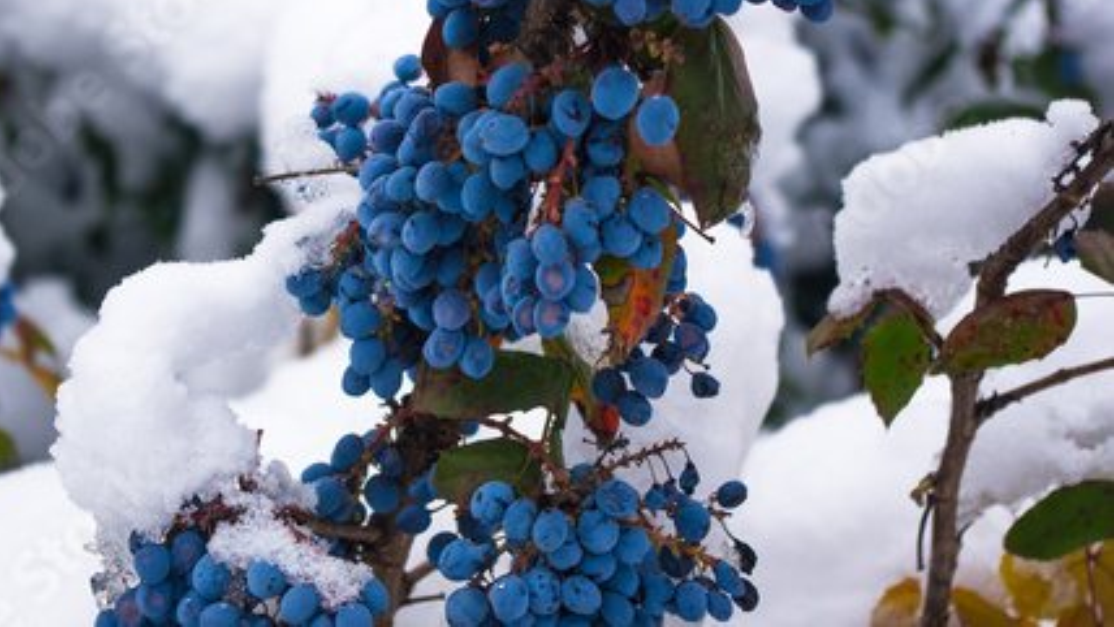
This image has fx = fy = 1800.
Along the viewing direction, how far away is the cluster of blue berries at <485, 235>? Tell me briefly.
40.3 centimeters from the camera.

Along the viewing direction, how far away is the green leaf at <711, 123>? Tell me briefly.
38.4 centimeters from the camera.

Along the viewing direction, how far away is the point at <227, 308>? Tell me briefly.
44.0 centimeters from the camera.

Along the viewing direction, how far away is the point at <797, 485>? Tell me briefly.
55.9 centimeters from the camera.

